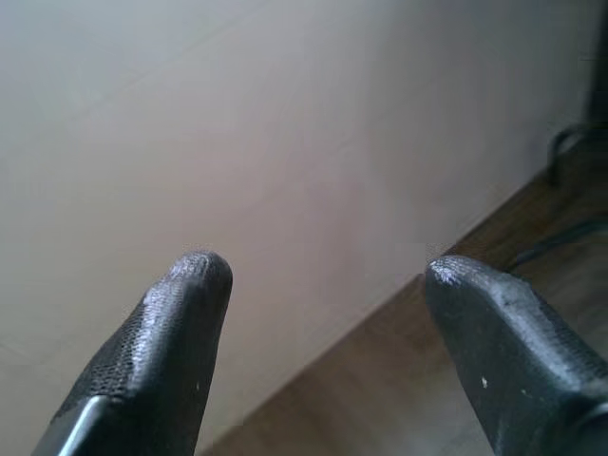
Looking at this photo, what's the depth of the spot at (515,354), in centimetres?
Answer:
Approximately 6.5 centimetres.
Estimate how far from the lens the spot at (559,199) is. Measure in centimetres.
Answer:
Close to 96.8 centimetres.
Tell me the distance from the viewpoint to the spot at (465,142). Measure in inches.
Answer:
I'd estimate 32.7 inches.
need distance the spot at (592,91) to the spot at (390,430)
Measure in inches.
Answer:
About 37.7 inches.
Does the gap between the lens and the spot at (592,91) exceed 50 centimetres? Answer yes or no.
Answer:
Yes.
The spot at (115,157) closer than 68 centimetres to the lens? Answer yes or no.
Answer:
Yes.
